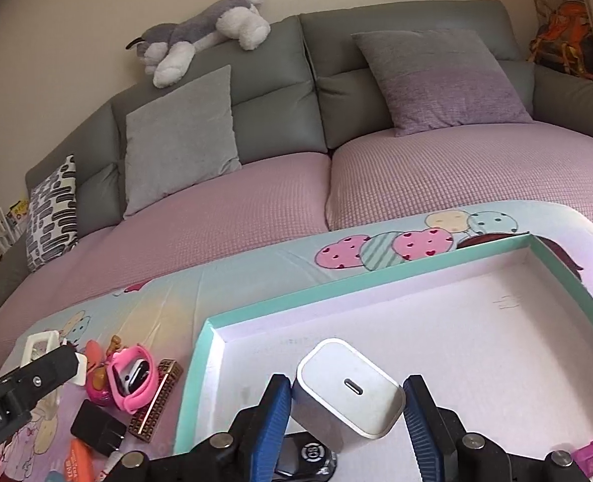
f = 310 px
For the surface at [439, 107] and the surface at [559, 298], how much farther from the camera is the first? Use inches. Roughly is fine. Answer: 20 inches.
For the surface at [411, 143] and the surface at [519, 237], how much farther from the camera is the first? Use inches. Roughly is fine. Answer: 16 inches.
For the surface at [346, 213] and the white charger at [348, 394], how much farther from the camera is the first? Use inches. Roughly is fine. Answer: 15 inches.
For the surface at [489, 99] and the surface at [329, 470], how much farther from the camera is the first? Use inches. Roughly is fine. Answer: 20 inches.
how far apart the surface at [489, 99] and the white charger at [348, 394]
Use inches. Roughly is fine. Answer: 34 inches.
How far does the surface at [346, 213] sit from the surface at [519, 237]? Use inches. Roughly is fine. Answer: 11 inches.
